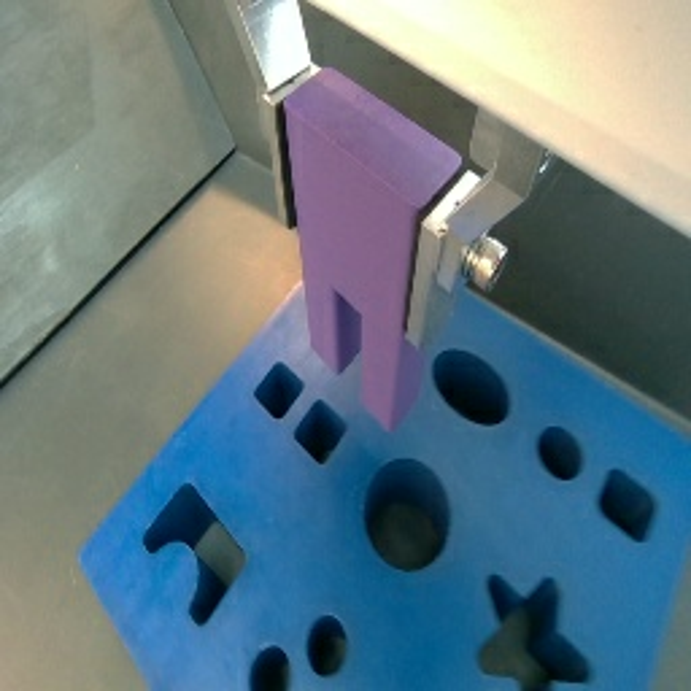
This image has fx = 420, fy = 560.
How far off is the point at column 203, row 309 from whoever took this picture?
34.2 cm.
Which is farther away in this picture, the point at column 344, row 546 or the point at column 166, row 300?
The point at column 166, row 300.
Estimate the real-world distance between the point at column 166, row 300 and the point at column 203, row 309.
3.6 cm.
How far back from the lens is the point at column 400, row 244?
11.7 cm.
